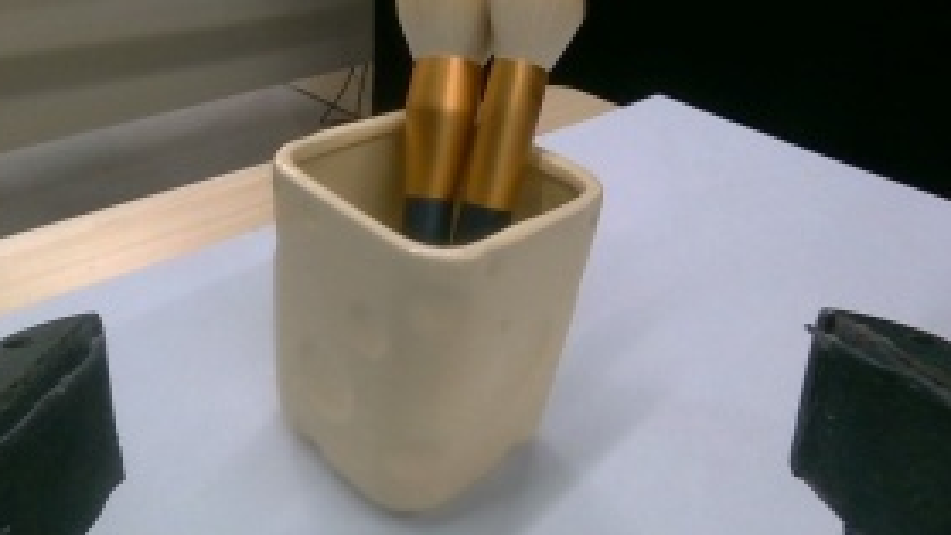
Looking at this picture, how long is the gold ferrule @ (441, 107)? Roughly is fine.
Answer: 4cm.
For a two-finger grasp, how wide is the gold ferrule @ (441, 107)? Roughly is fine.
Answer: 2cm.
